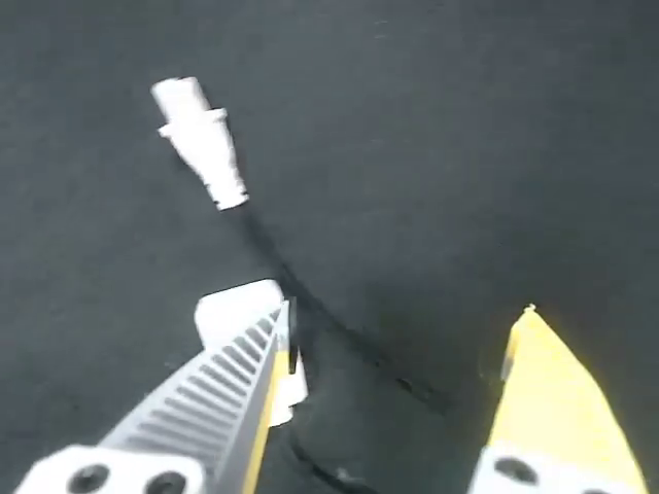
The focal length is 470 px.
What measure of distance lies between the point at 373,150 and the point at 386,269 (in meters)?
0.050

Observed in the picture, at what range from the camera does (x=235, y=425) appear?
0.086m

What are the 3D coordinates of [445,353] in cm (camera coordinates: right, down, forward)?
(5.4, 4.7, 20.0)

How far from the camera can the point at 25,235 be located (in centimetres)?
18.3

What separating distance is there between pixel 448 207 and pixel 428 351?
0.062 meters

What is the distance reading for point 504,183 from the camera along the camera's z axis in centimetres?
20.1

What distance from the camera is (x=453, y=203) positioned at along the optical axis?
19.9cm

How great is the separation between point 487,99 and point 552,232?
0.064m

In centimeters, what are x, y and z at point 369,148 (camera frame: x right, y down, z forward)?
(2.1, -3.9, 19.4)

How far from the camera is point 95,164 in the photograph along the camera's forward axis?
18.5 cm

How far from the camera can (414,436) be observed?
200 millimetres

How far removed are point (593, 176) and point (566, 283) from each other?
0.048 metres

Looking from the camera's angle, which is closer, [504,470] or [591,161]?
[504,470]

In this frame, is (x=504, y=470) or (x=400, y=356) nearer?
(x=504, y=470)

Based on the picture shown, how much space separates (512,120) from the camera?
7.88 inches

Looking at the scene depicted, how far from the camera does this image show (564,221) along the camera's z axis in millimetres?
204

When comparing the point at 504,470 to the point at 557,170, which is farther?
the point at 557,170
